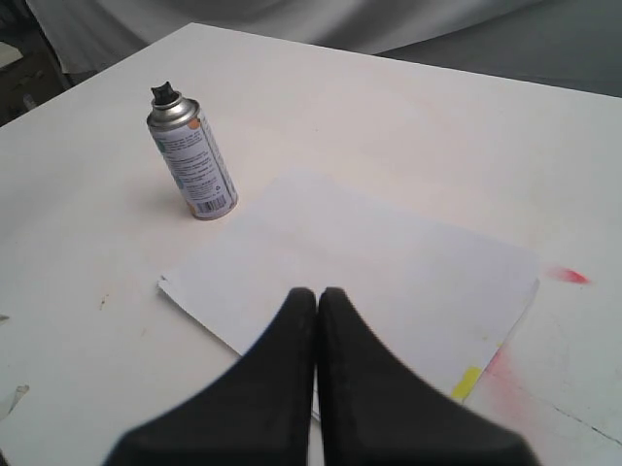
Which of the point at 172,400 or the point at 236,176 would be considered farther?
the point at 236,176

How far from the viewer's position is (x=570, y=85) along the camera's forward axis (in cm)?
90.3

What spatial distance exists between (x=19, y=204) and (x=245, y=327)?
445mm

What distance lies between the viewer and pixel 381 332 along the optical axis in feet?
1.366

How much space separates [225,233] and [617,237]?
15.42 inches

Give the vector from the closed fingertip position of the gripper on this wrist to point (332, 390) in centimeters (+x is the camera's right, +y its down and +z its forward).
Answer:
(0.2, -0.6, -4.5)

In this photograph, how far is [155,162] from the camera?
27.52 inches

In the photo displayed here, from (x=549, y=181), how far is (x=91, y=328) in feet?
1.629

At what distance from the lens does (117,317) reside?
49.4 cm

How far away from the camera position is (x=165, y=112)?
478 millimetres

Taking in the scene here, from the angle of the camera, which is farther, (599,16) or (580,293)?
(599,16)

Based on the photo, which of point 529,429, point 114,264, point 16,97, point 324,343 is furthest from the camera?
point 16,97

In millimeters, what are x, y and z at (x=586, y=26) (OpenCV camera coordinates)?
(466, -318, 815)

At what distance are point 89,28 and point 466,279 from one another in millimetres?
2088

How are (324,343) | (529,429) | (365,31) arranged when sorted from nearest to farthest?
1. (324,343)
2. (529,429)
3. (365,31)

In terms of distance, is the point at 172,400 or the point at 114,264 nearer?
the point at 172,400

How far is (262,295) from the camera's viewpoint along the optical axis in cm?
47.3

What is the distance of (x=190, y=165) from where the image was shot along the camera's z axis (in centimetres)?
51.7

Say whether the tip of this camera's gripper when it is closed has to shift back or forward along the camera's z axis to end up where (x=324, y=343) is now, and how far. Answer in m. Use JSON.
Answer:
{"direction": "back", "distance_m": 0.024}

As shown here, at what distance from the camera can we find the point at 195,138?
49.9 centimetres

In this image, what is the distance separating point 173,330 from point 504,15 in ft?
2.647

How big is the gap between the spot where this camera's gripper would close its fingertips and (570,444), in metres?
0.297

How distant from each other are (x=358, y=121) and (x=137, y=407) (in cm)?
44.2

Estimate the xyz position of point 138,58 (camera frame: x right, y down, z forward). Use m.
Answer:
(-0.357, -0.325, 1.004)

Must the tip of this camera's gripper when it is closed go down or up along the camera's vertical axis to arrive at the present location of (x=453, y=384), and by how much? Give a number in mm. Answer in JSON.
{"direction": "down", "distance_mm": 97}

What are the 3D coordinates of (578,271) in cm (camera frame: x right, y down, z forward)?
(23.4, 4.9, 42.2)

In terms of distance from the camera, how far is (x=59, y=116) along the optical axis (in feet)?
2.886
